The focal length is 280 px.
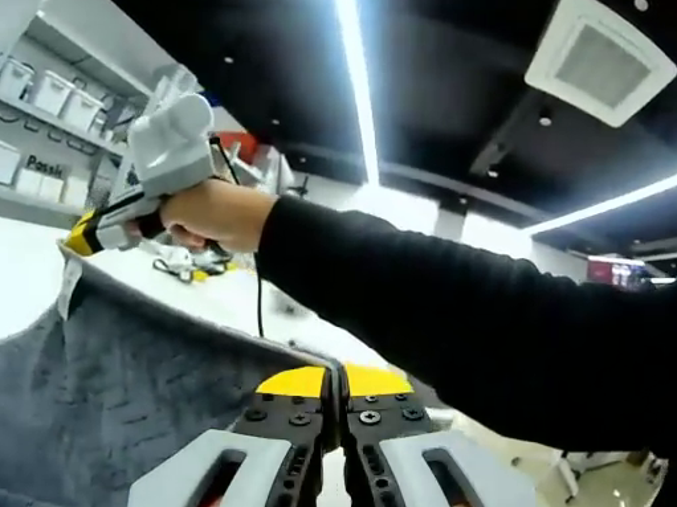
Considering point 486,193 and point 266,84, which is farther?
point 486,193

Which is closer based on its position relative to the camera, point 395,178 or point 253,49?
point 253,49

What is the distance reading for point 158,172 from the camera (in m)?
0.18

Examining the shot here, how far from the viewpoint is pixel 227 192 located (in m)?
0.21

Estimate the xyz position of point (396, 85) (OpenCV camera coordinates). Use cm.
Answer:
(63.5, -178.2, 256.4)

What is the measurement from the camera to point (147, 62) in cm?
193.0

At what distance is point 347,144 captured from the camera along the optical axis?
13.677ft

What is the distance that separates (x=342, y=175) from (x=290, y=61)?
125.85 inches

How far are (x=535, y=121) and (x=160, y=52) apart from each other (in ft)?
13.46

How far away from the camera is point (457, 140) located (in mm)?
3211

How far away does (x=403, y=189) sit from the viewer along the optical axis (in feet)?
18.04

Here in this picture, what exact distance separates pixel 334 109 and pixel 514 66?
229.2 cm

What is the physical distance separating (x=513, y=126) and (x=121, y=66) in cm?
407.7

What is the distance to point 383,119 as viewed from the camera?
3.30 metres

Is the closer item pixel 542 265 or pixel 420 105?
pixel 420 105

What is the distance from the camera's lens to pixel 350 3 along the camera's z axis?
4.307 feet

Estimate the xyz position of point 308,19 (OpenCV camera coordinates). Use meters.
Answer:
(-0.253, -2.046, 1.815)

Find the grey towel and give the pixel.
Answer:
(61, 401)
